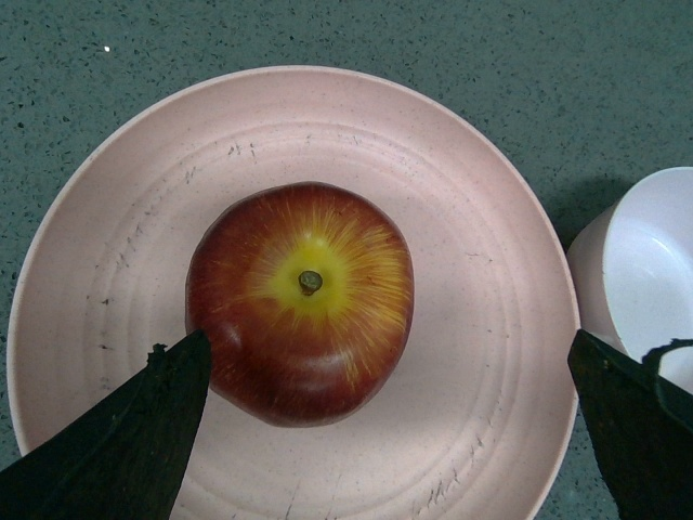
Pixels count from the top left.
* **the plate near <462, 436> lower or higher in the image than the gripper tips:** Lower.
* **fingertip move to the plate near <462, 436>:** 0.042 m to the right; 0.095 m down; 0.050 m forward.
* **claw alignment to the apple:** 0.023 m to the left; 0.001 m up.
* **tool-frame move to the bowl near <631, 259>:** 0.147 m to the right; 0.047 m down; 0.127 m forward.
